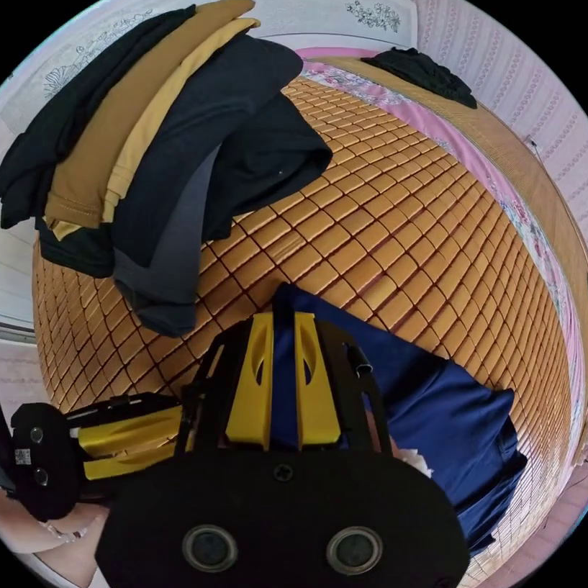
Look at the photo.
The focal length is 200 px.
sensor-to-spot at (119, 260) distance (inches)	6.8
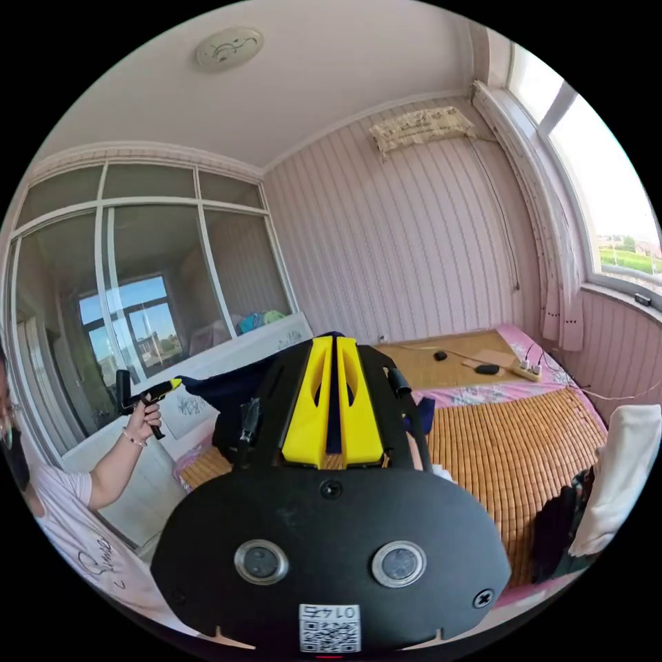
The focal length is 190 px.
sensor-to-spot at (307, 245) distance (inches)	86.1
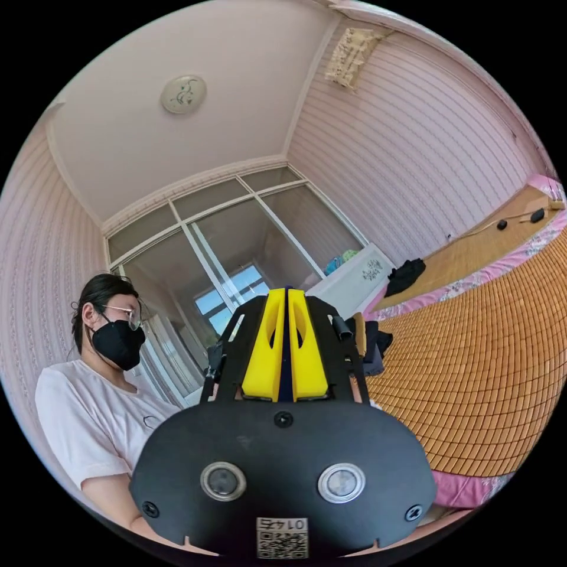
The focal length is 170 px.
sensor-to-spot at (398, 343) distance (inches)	33.4
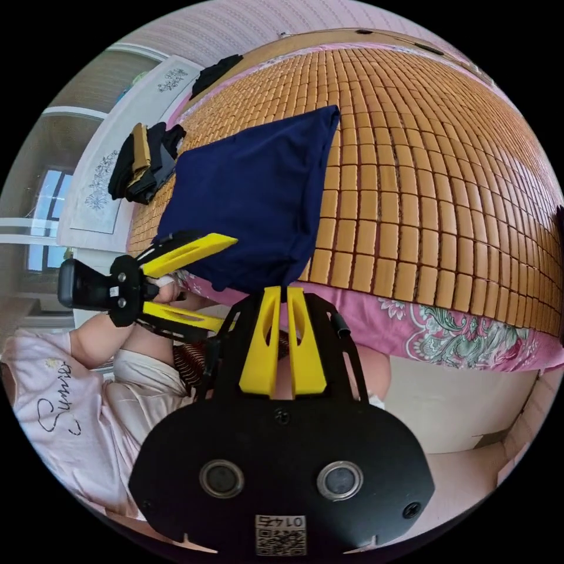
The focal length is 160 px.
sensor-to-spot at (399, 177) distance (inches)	6.0
